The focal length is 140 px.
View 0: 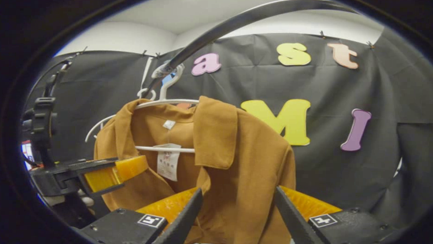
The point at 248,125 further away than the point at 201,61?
no
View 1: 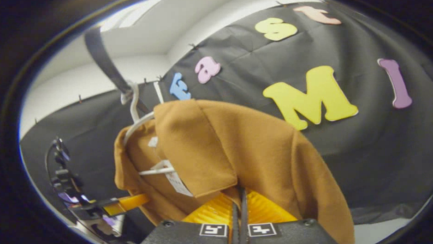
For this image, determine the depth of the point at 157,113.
137 millimeters
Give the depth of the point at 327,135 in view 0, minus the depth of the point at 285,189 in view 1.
384 millimeters
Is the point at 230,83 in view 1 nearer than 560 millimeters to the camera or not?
no
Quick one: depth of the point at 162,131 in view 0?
222 millimeters
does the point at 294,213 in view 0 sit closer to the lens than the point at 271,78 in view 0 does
yes
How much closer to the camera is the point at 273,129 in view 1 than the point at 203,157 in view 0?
62 millimeters
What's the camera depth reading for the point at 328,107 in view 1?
391 millimeters
